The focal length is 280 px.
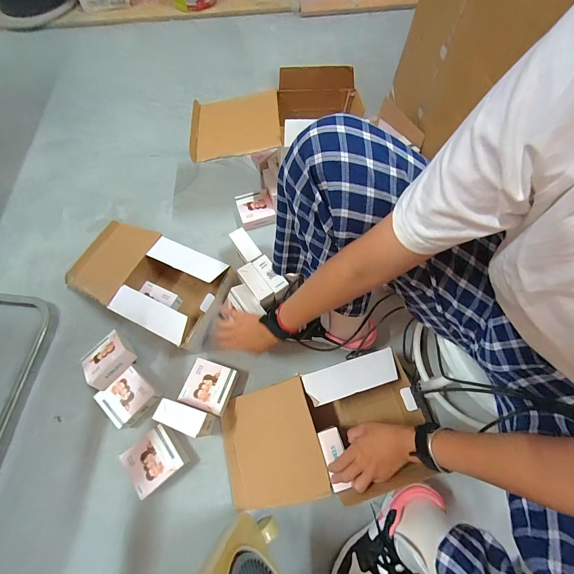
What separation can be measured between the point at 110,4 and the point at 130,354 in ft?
4.86

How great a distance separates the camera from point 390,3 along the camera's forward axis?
1265 mm

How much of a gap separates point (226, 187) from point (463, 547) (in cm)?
88.1

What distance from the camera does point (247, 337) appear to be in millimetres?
543

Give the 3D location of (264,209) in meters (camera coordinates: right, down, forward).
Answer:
(-0.060, -0.211, 0.768)

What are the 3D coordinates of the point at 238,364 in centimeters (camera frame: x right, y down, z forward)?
(-11.3, 17.9, 65.0)

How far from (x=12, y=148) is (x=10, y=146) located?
0.01m

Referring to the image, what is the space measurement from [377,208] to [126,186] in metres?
0.84

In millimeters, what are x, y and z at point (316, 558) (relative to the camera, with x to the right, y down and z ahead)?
(56, 510, 529)

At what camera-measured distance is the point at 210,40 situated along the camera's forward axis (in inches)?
42.07

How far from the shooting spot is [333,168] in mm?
318

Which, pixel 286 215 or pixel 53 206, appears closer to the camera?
pixel 286 215

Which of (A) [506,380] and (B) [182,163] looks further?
(B) [182,163]

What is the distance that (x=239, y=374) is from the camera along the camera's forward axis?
63.8cm

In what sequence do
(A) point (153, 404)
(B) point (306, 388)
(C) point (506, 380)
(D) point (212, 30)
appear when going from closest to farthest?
1. (C) point (506, 380)
2. (B) point (306, 388)
3. (A) point (153, 404)
4. (D) point (212, 30)

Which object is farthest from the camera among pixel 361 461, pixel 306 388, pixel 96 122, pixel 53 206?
pixel 96 122

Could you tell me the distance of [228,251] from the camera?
0.77 meters

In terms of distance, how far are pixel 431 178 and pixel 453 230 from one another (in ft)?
0.16

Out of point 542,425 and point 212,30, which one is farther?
point 212,30

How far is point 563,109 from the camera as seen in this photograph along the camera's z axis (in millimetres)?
141

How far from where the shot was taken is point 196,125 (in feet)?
2.24

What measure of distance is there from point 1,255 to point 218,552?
904 millimetres

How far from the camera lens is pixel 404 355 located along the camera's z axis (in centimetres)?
65.2
